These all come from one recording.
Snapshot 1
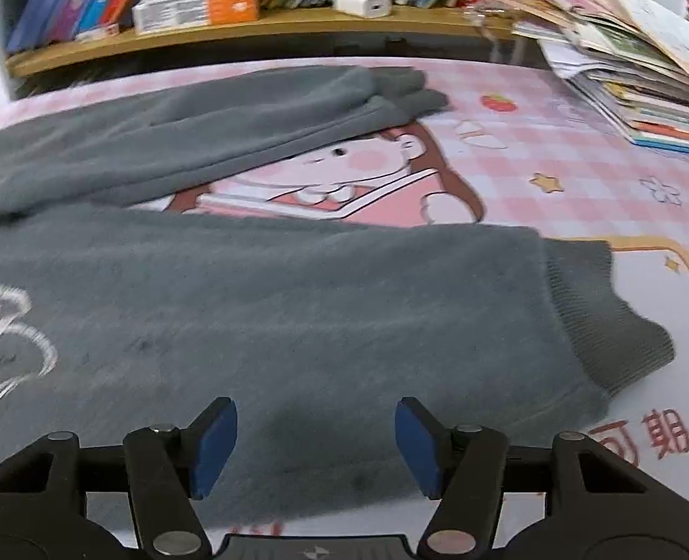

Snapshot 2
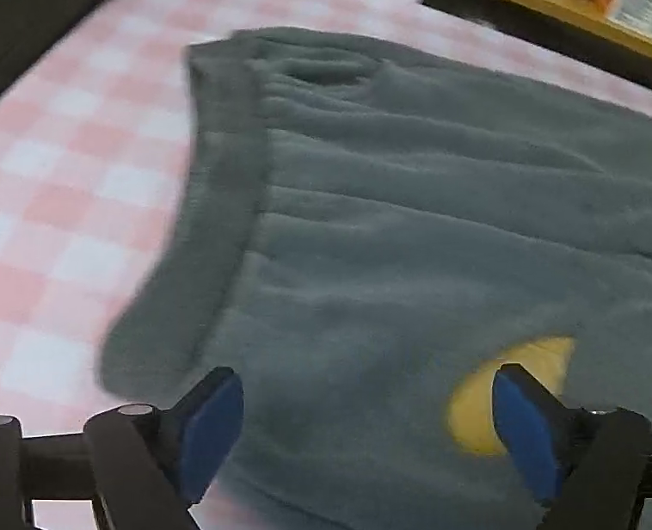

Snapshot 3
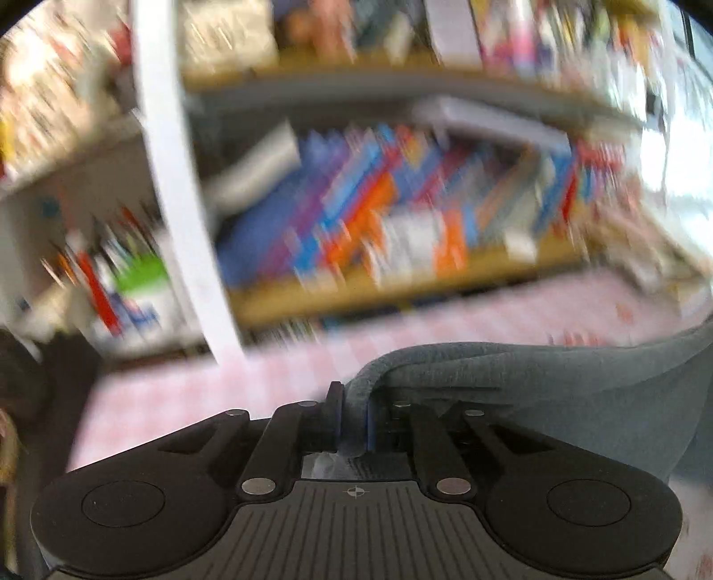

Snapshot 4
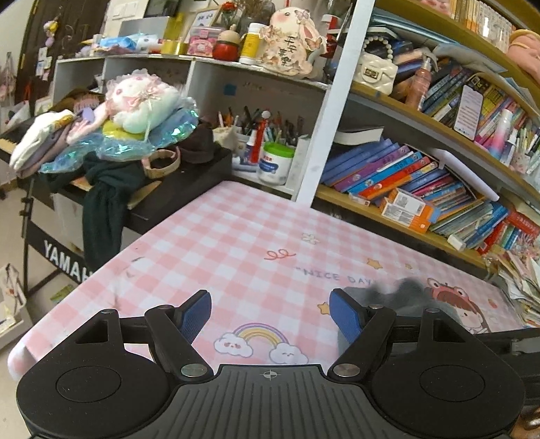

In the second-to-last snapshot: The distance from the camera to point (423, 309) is 18.2 in.
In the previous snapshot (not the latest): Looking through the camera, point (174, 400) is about 12.9 in away.
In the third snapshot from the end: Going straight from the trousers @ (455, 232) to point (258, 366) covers 4.4 in.
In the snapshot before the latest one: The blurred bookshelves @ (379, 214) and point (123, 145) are 19.2 in apart.
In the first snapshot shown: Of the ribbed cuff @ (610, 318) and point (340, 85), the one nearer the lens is the ribbed cuff @ (610, 318).
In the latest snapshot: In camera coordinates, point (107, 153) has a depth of 14.5 in.
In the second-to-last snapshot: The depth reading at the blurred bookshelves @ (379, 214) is 17.2 in.
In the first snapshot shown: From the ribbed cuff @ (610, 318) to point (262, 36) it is 19.0 in.
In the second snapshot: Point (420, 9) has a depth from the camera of 20.7 in.
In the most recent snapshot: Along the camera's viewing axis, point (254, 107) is 33.4 in out.
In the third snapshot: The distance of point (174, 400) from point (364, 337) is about 9.4 in.
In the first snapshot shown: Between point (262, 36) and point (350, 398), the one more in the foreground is point (350, 398).
